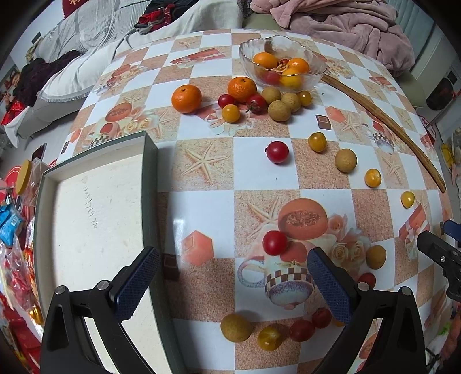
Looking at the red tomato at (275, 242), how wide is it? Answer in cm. 2 centimetres
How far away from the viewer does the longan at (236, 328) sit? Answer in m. 0.12 metres
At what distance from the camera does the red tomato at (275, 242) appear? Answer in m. 0.14 metres
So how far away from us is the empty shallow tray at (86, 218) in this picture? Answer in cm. 16 centimetres
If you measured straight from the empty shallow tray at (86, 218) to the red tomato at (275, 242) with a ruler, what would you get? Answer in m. 0.21 metres
